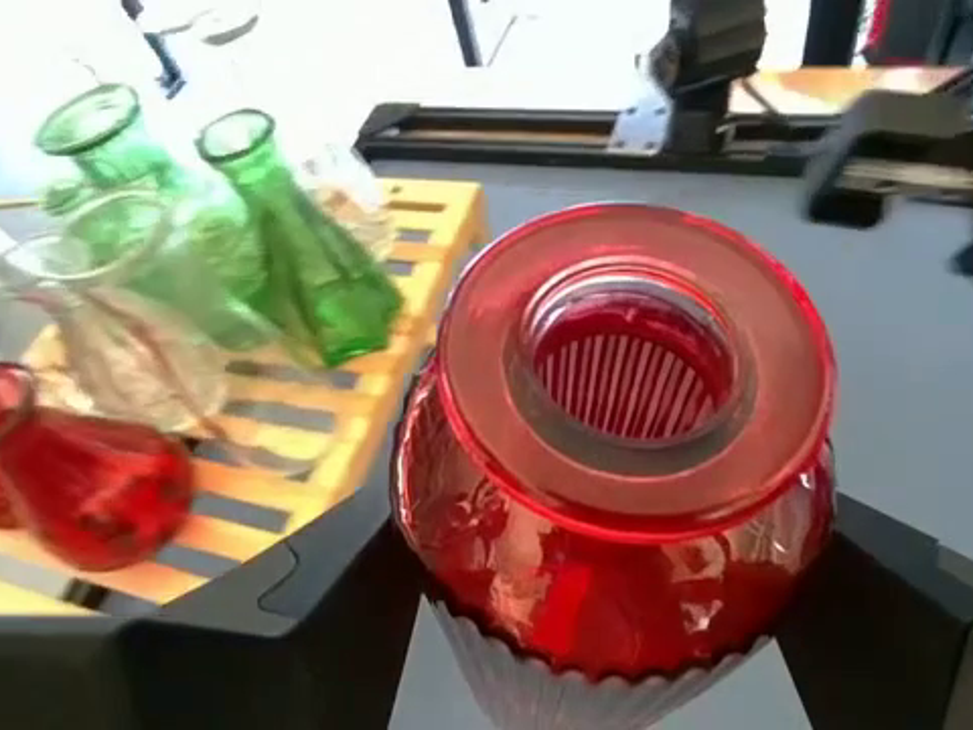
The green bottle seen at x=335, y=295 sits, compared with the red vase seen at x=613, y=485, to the left in the photo.
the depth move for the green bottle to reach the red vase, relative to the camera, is closer
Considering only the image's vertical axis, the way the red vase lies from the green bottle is down.
